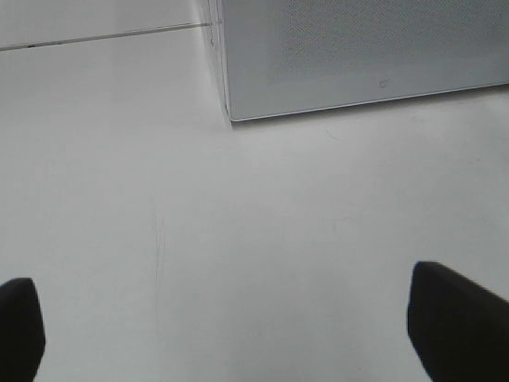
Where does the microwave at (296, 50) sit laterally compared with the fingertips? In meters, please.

right 0.076 m

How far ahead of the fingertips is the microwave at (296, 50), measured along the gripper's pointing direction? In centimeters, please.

38.8 cm

